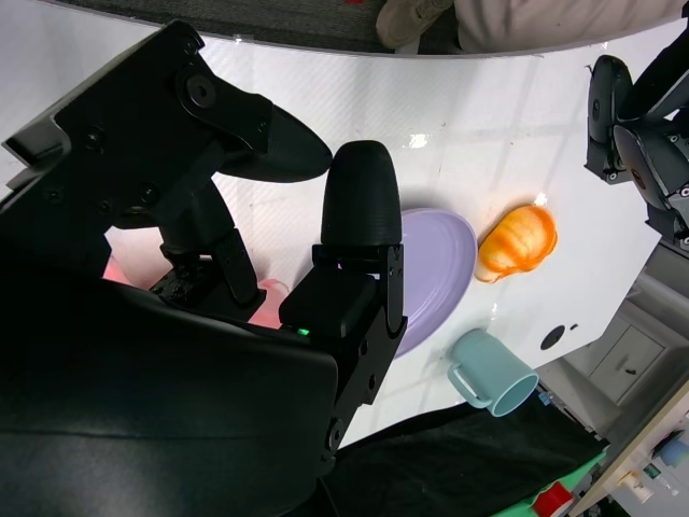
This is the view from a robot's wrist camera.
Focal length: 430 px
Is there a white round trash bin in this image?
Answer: Nope
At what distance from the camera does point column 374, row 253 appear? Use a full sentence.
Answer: Along the camera's viewing axis, point column 374, row 253 is 12.2 centimeters out.
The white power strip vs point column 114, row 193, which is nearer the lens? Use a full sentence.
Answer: I don't see the white power strip anywhere in the frame.
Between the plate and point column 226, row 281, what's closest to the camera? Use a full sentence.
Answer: In the comparison between the plate and point column 226, row 281, the closer to the camera is point column 226, row 281.
